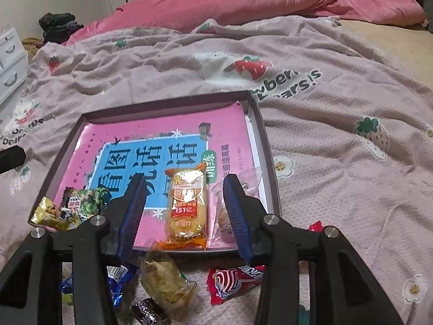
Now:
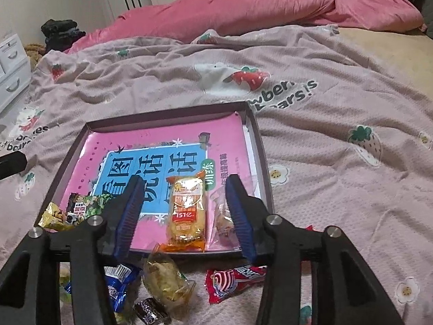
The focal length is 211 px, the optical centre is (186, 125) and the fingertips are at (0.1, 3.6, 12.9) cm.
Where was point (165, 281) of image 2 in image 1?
[164, 281]
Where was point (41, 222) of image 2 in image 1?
[34, 218]
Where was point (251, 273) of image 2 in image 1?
[256, 272]
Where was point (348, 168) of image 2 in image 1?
[355, 161]
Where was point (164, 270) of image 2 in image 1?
[162, 269]
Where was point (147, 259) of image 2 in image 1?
[145, 258]
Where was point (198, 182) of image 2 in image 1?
[198, 175]
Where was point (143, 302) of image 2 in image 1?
[140, 304]
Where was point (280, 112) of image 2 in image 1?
[284, 101]
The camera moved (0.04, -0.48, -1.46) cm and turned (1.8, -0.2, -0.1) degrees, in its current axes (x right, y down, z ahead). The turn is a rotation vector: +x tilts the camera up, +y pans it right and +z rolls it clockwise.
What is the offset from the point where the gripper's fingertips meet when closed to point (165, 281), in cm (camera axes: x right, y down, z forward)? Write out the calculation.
In image 1: (164, 281)
Lens distortion: significant, but it mostly cancels in the depth
Corrected for the turn = (164, 281) rotated by (-1.8, 0.2, 0.1) degrees = (164, 291)
Disparity in y = 291 − 281 = 10 px
Pixels from centre = 291 − 125 = 166 px
Depth = (focal length × move down − pixels from centre × move ahead) ÷ disparity = (211 × (-0.48) − 166 × (-1.46)) ÷ 10 = (-101.28 − (-242.36)) ÷ 10 = 141.08 ÷ 10 = 14.1 cm
Right of the camera ≈ -1.7 cm
Down from the camera ≈ 13.1 cm
Offset = (right, down, depth) − fingertips = (-1.7, 13.1, 14.1) − (0.1, 3.6, 12.9) = (-1.8, 9.5, 1.2) cm
Is that point where the fingertips would close? no
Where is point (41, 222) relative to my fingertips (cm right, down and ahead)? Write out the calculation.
In image 1: (34, 218)
Lens distortion: too large to triangulate
Depth ≈ 19.5 cm
Right of the camera ≈ -18.0 cm
Down from the camera ≈ 12.1 cm
Offset = (right, down, depth) − fingertips = (-18.0, 12.1, 19.5) − (0.1, 3.6, 12.9) = (-18.1, 8.5, 6.6) cm
Is that point where the fingertips would close? no
